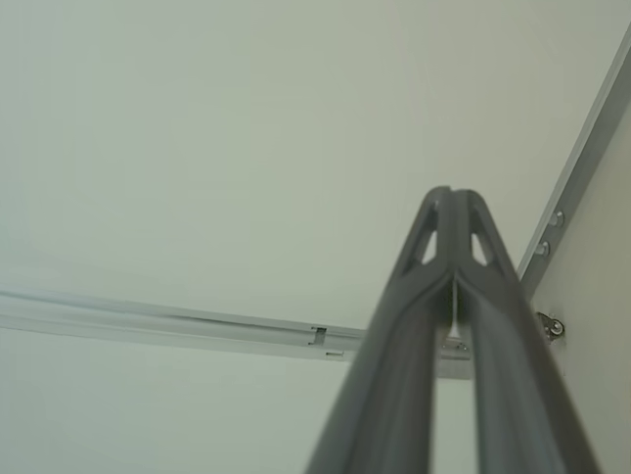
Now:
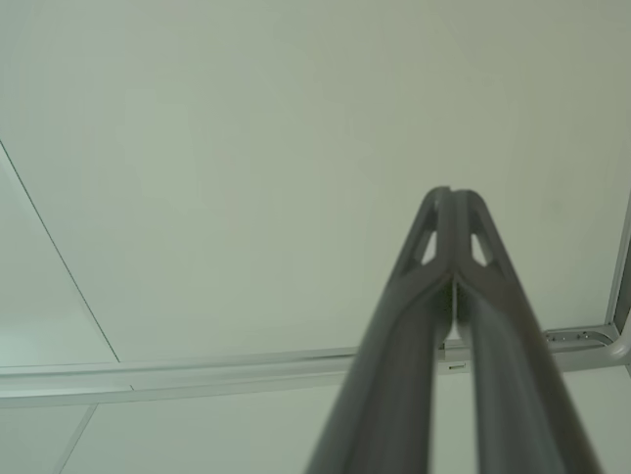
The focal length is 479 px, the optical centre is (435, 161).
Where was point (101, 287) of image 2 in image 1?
out of view
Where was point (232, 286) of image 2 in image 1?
[115, 225]
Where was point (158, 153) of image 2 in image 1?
[70, 63]
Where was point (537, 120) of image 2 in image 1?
[473, 133]
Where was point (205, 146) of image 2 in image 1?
[126, 69]
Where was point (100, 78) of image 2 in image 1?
out of view
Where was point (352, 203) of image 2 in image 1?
[270, 168]
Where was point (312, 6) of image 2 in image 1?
out of view
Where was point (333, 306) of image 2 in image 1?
[221, 269]
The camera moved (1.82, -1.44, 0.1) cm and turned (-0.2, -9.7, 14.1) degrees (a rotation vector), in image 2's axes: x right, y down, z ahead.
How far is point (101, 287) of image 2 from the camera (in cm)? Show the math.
In image 1: out of view, so can't triangulate
Depth by eye ≈ 97.8 cm
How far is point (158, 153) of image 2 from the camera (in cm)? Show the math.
In image 1: (70, 63)
Lens distortion: too large to triangulate
Depth by eye ≈ 84.5 cm
